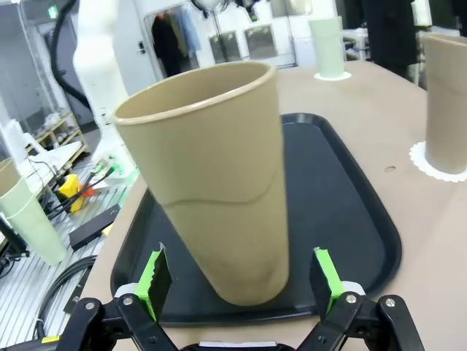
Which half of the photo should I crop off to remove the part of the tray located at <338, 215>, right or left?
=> Right.
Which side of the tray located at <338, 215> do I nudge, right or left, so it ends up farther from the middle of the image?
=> Left.
